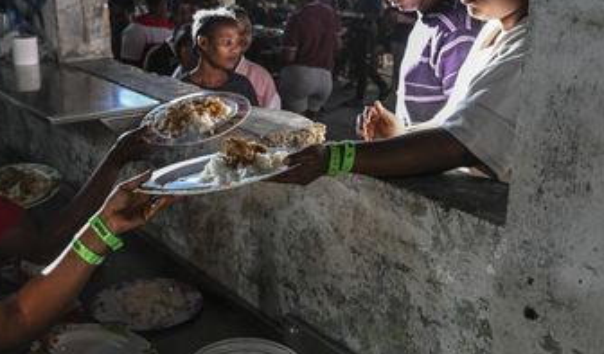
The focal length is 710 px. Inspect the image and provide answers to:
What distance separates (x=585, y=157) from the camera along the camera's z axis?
1.63m

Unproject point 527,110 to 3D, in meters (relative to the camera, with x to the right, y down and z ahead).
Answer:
(0.53, -0.16, 1.72)

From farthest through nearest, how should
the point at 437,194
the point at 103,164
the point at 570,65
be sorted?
1. the point at 103,164
2. the point at 437,194
3. the point at 570,65

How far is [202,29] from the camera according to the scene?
3956mm

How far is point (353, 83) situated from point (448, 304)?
31.5 ft

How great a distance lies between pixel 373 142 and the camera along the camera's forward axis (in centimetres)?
205

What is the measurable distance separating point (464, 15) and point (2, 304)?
8.07ft

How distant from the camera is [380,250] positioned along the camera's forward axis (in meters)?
2.25

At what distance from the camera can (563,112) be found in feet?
5.39

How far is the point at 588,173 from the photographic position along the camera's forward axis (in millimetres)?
1635

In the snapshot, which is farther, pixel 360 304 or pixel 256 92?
pixel 256 92

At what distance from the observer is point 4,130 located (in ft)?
16.5

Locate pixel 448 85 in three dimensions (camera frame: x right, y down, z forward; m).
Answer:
(0.69, -0.43, 3.40)

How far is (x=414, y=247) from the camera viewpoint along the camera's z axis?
2.12 m

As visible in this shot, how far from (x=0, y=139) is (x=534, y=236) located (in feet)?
14.3

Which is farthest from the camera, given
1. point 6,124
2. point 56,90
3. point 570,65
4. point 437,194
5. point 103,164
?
point 6,124

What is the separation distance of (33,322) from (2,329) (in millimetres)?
87

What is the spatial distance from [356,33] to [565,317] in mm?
8962

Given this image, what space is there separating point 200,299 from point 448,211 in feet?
4.29

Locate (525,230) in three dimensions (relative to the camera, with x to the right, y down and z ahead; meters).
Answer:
(0.55, 0.13, 1.80)

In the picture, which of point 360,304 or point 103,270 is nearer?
point 360,304

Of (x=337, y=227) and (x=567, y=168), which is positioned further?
(x=337, y=227)

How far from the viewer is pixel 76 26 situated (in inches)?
180
